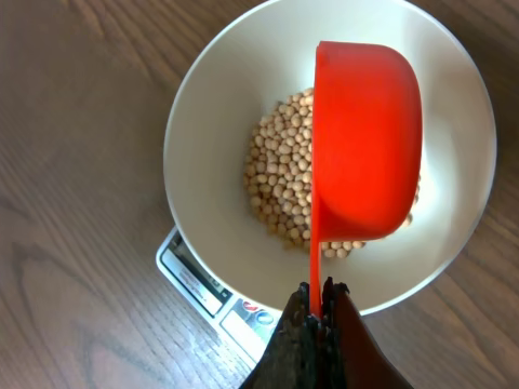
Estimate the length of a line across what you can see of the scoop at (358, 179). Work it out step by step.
Real size: about 2.9 cm
Endpoints: (312, 179), (416, 181)
Size in the image = sqrt((416 - 312)^2 + (181 - 179)^2) = 104 px
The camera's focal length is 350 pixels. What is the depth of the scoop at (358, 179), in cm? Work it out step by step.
Depth = focal length * real size / size in the image = 350 * 2.9 / 104 = 9.8 cm
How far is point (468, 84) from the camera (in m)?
0.163
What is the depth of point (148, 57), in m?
0.330
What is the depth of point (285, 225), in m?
0.237
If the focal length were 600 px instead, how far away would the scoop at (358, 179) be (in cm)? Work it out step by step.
Depth = focal length * real size / size in the image = 600 * 2.9 / 104 = 16.7 cm
